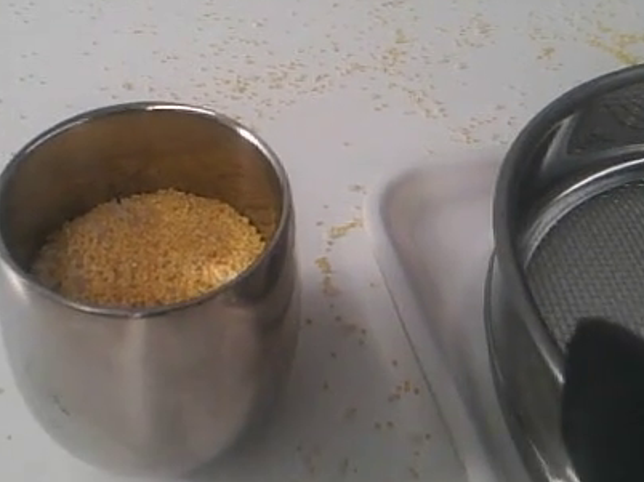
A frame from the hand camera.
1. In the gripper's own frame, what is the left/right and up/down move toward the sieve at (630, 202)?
Right: 0.129 m; down: 0.036 m
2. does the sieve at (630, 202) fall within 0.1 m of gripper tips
No
